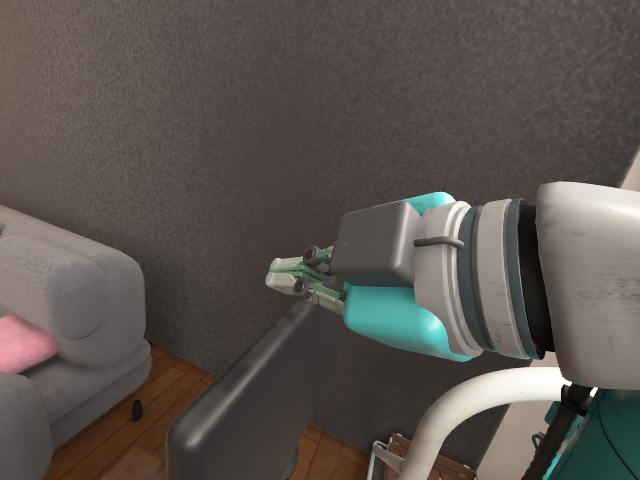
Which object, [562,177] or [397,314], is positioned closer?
[397,314]

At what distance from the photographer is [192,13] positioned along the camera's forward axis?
1.362m

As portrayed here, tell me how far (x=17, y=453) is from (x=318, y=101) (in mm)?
1746

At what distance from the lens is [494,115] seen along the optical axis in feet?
3.310

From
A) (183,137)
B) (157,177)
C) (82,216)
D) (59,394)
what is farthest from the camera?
(82,216)

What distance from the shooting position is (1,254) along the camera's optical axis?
3.688ft

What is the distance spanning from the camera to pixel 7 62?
1.994m

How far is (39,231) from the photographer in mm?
1332

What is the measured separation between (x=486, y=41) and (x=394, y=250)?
129.2 cm

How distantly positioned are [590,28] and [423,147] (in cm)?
60.7

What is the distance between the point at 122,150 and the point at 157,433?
183.4cm

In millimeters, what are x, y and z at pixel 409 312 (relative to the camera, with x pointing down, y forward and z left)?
(29, 104, -36)

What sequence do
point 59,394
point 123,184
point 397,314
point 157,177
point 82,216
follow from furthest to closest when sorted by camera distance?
point 82,216
point 123,184
point 157,177
point 59,394
point 397,314

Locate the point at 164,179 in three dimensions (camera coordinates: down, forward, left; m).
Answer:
(-0.395, 1.691, 1.016)

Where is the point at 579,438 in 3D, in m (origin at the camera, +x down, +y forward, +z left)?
(0.083, 0.108, -0.108)

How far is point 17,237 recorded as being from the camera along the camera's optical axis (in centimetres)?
120.2

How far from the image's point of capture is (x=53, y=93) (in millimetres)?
1887

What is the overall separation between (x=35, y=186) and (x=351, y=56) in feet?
9.310

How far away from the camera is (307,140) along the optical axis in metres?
1.295

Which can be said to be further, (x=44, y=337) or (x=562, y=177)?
(x=44, y=337)

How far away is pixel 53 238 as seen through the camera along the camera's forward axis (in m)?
1.288

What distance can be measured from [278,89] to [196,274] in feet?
4.188

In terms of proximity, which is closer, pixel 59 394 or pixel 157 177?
pixel 59 394
